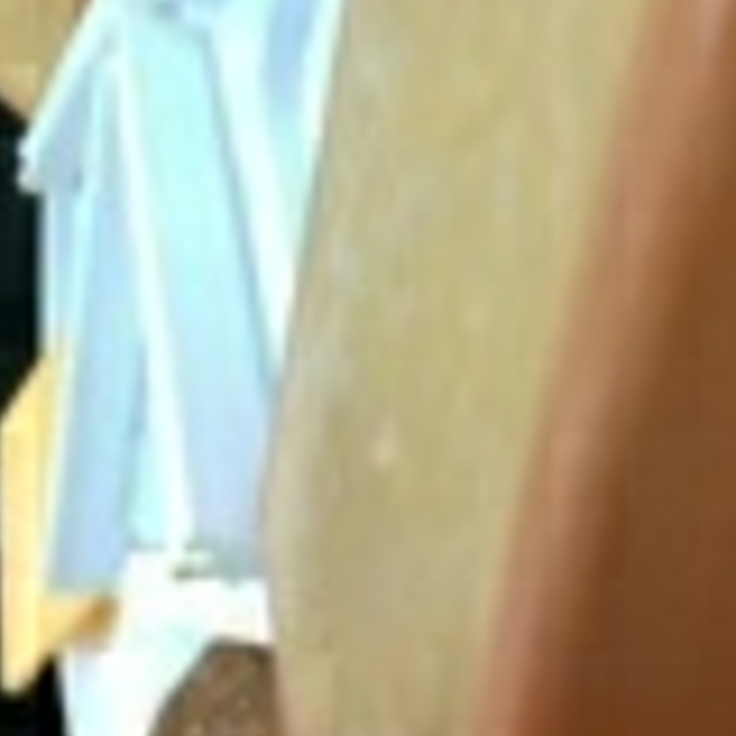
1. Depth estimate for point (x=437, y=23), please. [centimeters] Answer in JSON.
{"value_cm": 7.6}
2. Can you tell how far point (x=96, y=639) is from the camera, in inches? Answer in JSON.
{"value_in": 10.2}
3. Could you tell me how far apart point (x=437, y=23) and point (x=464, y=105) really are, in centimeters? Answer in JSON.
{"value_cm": 1.1}
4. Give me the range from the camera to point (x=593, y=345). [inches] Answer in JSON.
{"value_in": 1.8}
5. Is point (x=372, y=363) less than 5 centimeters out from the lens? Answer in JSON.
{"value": false}
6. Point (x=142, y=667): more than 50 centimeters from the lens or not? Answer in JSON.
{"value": false}
